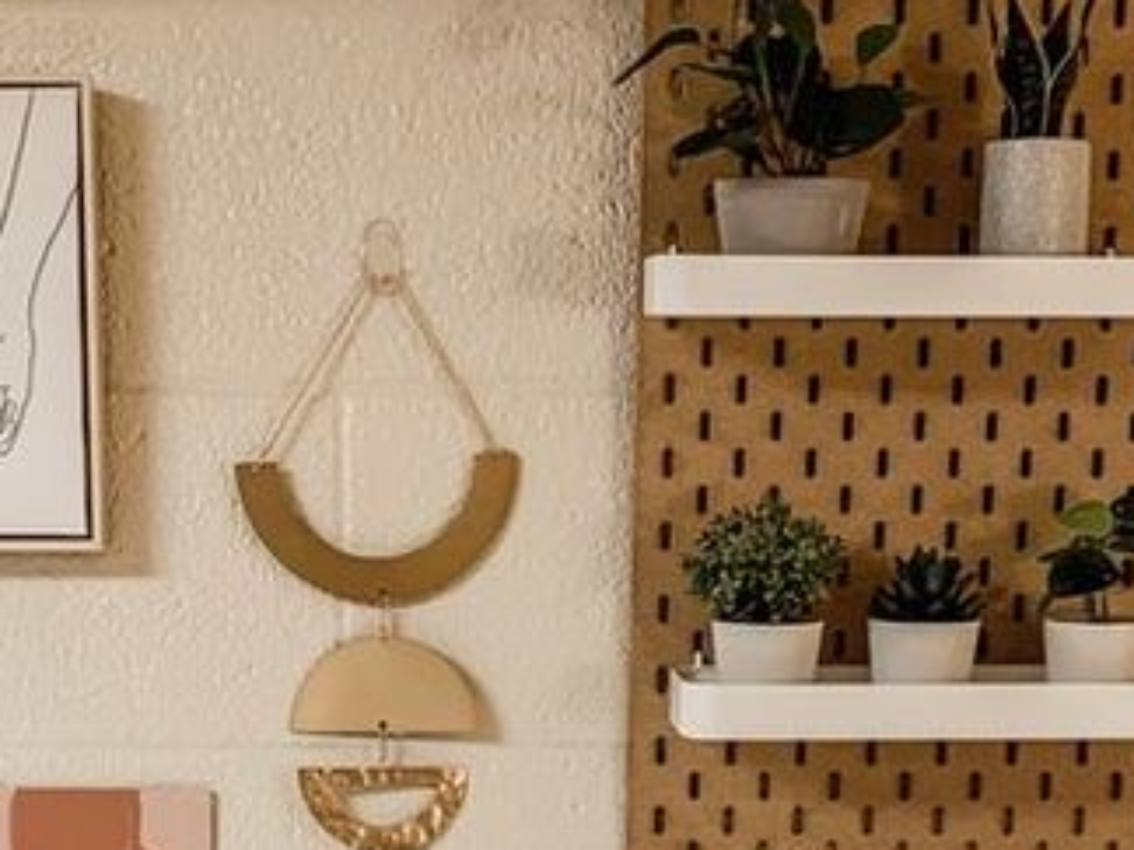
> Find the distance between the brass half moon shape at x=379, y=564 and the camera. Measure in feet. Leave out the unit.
7.7
